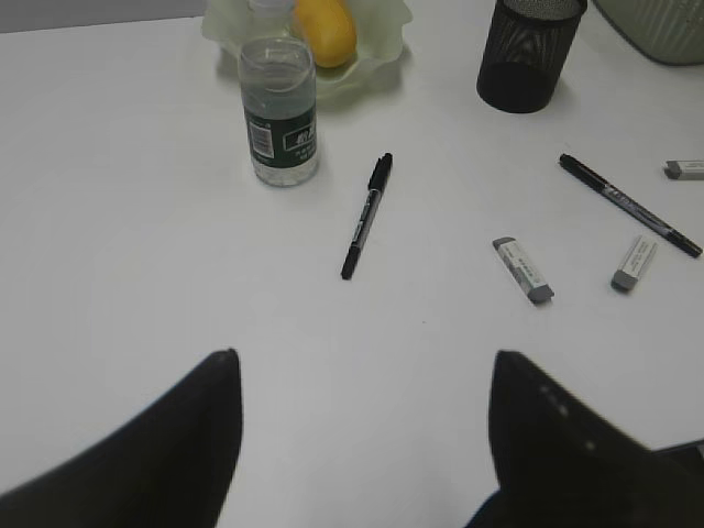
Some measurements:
depth from camera for the glossy black pen at 380,176
Use centimetres. Just the number.
47.6
Report the distance the grey-and-white eraser at 636,261 lies ahead of the fingertips along the gripper's heading. Use centimetres. Just the number.
29.3
where's the bottle at 277,66 from the tool tip, lateral vertical and depth
Use centimetres. Just the number. Count right and up and forward as positive.
[-5.8, 5.3, 30.9]
Lateral offset, tool tip to the glossy black pen at 380,176? Use centimetres. Just the number. Positive means right.
2.0
Do we move right or left to line up with the grey-and-white eraser at 636,261?
right
